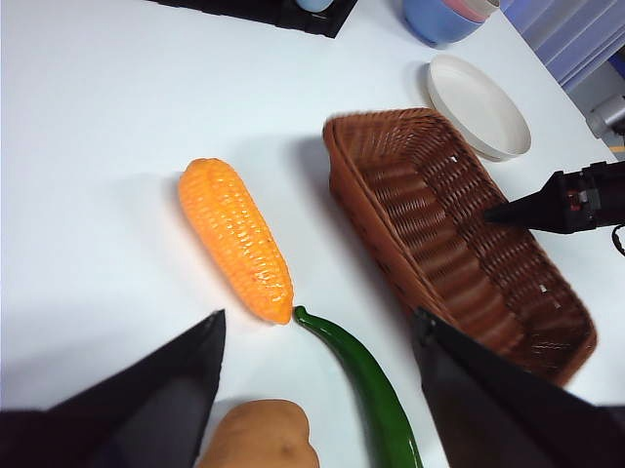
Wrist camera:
the tan potato @ (264, 433) distance from lens ... 23.2cm
the corn @ (220, 209) real width ... 4.3cm
the corn @ (220, 209) camera depth ... 30.7cm
measured depth of the basket @ (413, 189) ... 47.6cm
length (the corn @ (220, 209)) ... 13.5cm
est. distance the corn @ (220, 209) to the basket @ (413, 189) ... 24.1cm
